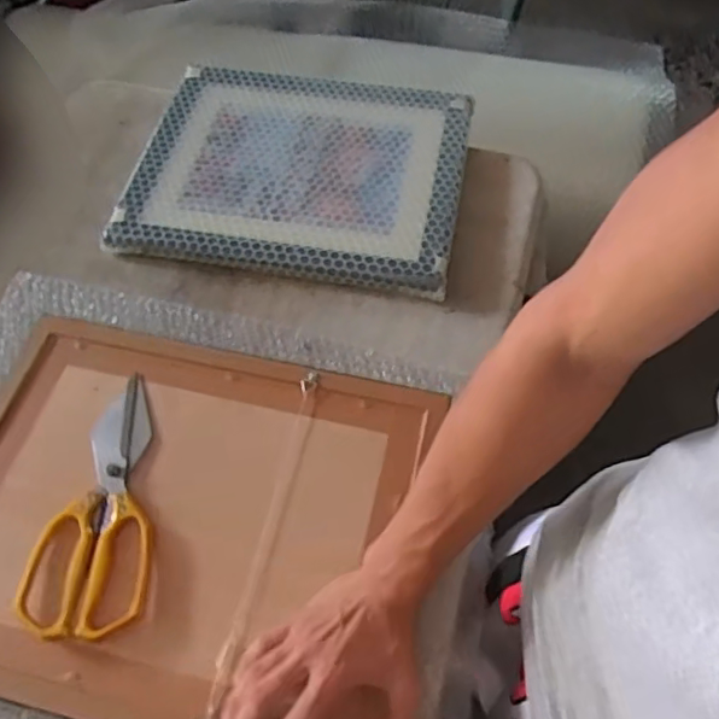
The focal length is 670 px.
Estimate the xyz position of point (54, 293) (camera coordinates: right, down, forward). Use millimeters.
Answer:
(-316, -68, 697)

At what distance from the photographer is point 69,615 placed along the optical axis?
19.98 inches

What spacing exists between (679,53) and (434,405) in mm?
2115

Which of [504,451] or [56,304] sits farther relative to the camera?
[56,304]

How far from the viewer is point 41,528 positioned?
0.56 meters

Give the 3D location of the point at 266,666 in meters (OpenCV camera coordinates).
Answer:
(-0.065, 0.213, 0.466)

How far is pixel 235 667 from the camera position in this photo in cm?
49.4

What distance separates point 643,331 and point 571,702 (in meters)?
0.23

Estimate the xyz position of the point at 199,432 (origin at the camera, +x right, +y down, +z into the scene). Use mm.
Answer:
(-142, 65, 598)

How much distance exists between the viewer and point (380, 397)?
0.61 m

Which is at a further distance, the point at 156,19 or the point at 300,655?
the point at 156,19

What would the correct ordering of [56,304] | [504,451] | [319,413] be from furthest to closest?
[56,304], [319,413], [504,451]

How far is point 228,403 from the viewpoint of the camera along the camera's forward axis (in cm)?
61.5

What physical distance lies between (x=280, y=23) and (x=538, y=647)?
1.06 m

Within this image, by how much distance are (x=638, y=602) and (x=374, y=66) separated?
95.6 centimetres

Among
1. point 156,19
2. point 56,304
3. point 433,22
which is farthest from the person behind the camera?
point 433,22

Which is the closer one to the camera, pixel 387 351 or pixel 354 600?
pixel 354 600

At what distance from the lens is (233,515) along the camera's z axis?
1.826 ft

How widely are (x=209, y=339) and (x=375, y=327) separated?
0.541 feet

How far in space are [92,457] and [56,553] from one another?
0.288ft

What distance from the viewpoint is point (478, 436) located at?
406 mm

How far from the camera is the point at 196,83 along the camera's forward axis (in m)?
0.85

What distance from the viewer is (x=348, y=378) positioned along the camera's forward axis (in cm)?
62.4
